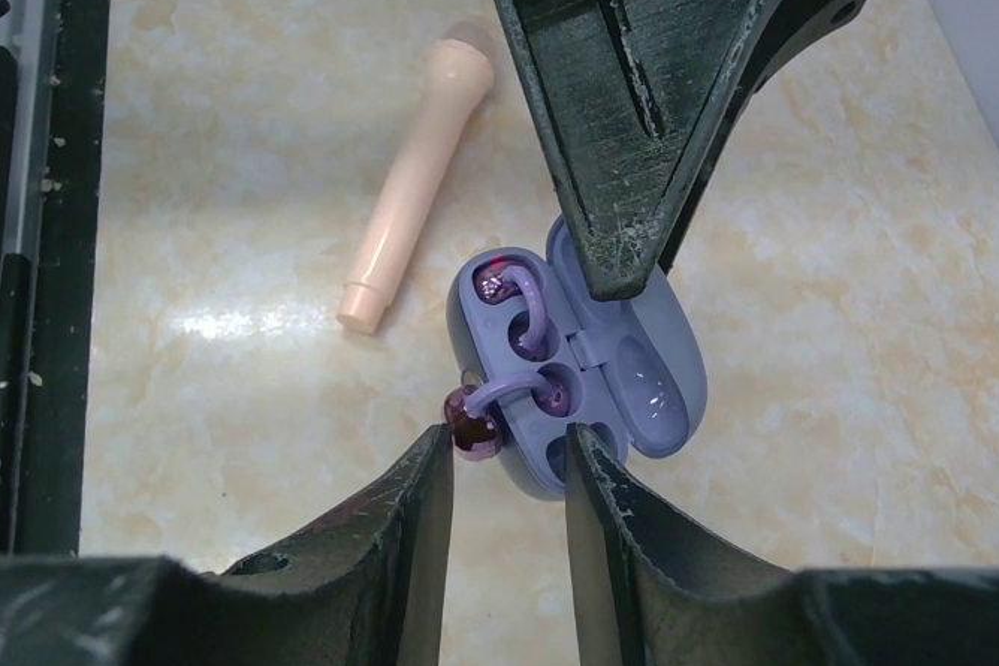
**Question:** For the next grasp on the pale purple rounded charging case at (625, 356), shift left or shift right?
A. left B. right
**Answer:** B

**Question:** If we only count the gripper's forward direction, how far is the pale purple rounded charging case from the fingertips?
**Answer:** 1.4 centimetres

